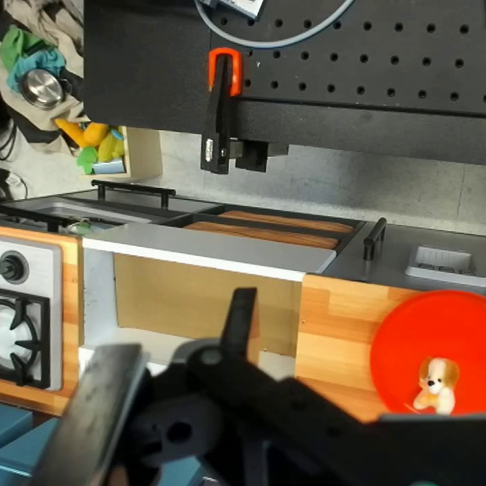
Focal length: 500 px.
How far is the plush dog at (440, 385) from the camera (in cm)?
55.6
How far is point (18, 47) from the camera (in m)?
1.347
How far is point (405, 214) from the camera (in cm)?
123.3
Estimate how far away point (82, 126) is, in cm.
139.4
